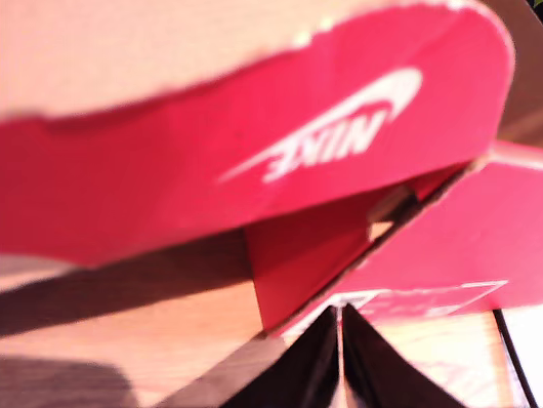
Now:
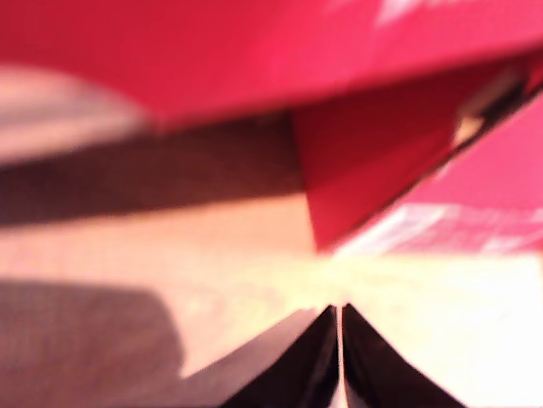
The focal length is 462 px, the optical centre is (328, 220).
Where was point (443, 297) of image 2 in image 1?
hidden
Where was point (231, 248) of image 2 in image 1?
[179, 340]
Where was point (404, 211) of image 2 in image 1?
[337, 297]
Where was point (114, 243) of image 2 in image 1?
[66, 347]
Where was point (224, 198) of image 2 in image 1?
[173, 291]
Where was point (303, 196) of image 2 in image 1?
[250, 283]
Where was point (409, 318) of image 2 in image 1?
hidden
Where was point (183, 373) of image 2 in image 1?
out of view
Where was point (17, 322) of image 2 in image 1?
out of view
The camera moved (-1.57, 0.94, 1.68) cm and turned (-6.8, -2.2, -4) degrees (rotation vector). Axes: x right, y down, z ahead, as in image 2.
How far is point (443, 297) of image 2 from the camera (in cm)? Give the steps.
In image 1: hidden, so can't triangulate
Depth by eye ≈ 18.6 cm
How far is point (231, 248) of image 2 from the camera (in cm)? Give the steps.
In image 1: (179, 340)
Lens distortion: small
Without the rotation = (179, 340) rotated by (6.8, 2.2, 4) degrees = (196, 272)
Disparity in x = 196 - 231 = -35 px
Pixels from centre = 196 - 328 = -132 px
Depth = (focal length · move right - pixels from centre · move ahead) / disparity = (462 · (-1.57) - (-132) · 1.68) / (-35) = (-725.34 - (-221.76)) / (-35) = -503.58 / (-35) = 14.4 cm
